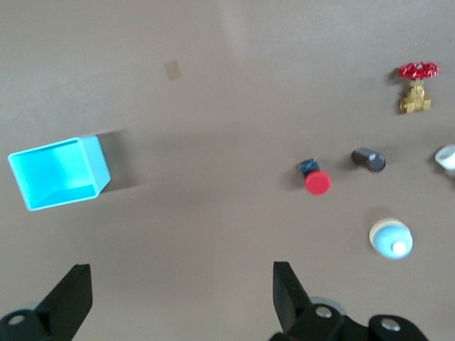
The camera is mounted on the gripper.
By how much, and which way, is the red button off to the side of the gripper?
0.182 m to the right
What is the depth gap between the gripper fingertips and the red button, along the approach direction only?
0.299 m
